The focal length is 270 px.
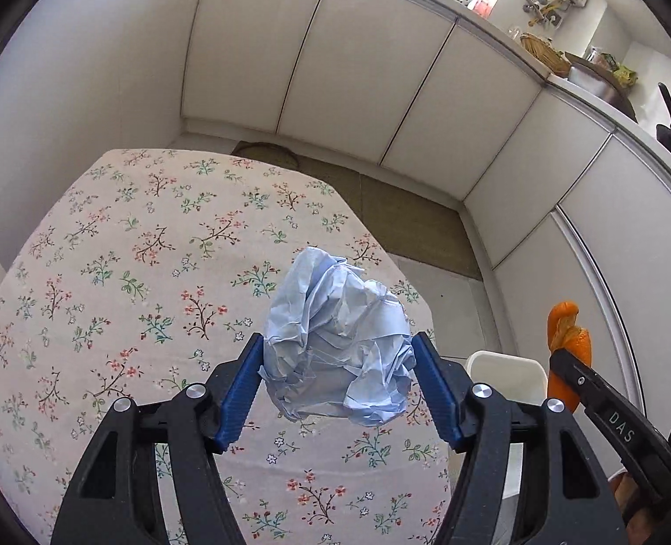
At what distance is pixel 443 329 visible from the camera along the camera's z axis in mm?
713

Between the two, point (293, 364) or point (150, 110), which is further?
point (150, 110)

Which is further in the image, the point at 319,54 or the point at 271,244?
the point at 319,54

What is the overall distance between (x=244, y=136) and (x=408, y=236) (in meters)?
0.725

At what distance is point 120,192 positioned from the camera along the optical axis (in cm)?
29.7

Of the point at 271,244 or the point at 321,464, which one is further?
the point at 271,244

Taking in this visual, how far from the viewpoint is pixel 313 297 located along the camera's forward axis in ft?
0.333

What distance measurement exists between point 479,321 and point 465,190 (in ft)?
1.864

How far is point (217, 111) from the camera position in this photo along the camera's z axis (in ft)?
2.632

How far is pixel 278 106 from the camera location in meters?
0.798

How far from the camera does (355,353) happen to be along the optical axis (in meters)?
0.100

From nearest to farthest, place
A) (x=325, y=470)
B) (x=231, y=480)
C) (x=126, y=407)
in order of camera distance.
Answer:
1. (x=126, y=407)
2. (x=231, y=480)
3. (x=325, y=470)

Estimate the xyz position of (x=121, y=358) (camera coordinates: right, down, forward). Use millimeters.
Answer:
(-211, 85, 195)

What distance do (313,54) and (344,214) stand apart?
63.5 centimetres

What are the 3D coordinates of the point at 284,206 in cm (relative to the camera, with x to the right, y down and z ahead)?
(-7.4, -9.6, 38.4)

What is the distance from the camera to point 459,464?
0.834 feet

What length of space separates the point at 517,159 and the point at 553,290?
1.650 feet

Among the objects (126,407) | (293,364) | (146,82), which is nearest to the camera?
(126,407)

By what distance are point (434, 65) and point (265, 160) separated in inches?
26.75

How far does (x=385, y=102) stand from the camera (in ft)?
2.524

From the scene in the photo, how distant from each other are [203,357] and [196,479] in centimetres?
21.9

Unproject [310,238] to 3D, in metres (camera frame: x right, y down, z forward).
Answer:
(-0.034, -0.047, 0.371)

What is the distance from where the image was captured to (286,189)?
0.404 meters
